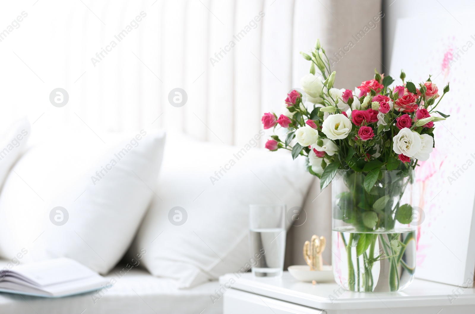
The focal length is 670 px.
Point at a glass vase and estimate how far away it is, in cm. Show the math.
Pixel: (372, 231)
Endpoints: (369, 174), (376, 291)
Span in pixels = sqrt((376 - 369)^2 + (291 - 174)^2) = 117 px
Real span: about 21.9 cm
Distance = focal length * real span / span in pixels = 670 * 21.9 / 117 = 125.4 cm
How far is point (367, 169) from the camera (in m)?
1.24
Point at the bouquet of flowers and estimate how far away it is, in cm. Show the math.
Pixel: (362, 153)
Endpoints: (318, 41), (394, 290)
Span in pixels = sqrt((394 - 318)^2 + (290 - 41)^2) = 260 px
Real span: about 48.5 cm
Distance = focal length * real span / span in pixels = 670 * 48.5 / 260 = 125.0 cm
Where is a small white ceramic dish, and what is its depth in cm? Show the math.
Pixel: (311, 274)
Endpoints: (289, 271), (332, 276)
Span in pixels = sqrt((332 - 289)^2 + (276 - 271)^2) = 43 px
Real span: about 9.2 cm
Distance = focal length * real span / span in pixels = 670 * 9.2 / 43 = 143.3 cm
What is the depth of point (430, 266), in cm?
139.6
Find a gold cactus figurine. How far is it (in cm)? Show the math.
Pixel: (314, 252)
Endpoints: (313, 270), (315, 235)
Span in pixels = sqrt((315 - 313)^2 + (270 - 235)^2) = 35 px
Real span: about 7.6 cm
Distance = focal length * real span / span in pixels = 670 * 7.6 / 35 = 145.5 cm
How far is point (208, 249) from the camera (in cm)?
158.4
